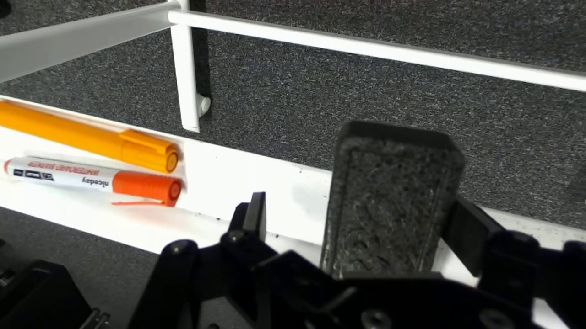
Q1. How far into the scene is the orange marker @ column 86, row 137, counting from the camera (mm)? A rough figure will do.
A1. 197 millimeters

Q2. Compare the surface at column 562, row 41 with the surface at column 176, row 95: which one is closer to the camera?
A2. the surface at column 562, row 41

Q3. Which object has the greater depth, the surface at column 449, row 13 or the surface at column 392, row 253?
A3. the surface at column 449, row 13

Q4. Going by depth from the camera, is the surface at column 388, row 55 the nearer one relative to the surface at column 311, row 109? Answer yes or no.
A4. yes

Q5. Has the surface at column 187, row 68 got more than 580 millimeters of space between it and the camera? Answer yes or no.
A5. yes

